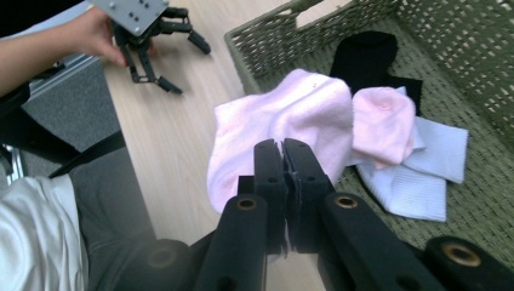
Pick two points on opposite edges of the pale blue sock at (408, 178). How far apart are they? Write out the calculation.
Physical size: about 12.4 cm
Edge pixels: (398, 215), (425, 119)
Apparent size = sqrt((425 - 398)^2 + (215 - 119)^2) = 100 px
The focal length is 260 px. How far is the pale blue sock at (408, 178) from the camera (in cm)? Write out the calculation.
Distance = focal length * physical size / apparent size = 260 * 12.4 / 100 = 32.2 cm
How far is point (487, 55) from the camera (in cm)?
29.4
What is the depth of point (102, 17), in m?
0.375
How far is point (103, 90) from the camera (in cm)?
134.5
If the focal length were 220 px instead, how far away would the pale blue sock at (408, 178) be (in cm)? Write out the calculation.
Distance = focal length * physical size / apparent size = 220 * 12.4 / 100 = 27.3 cm
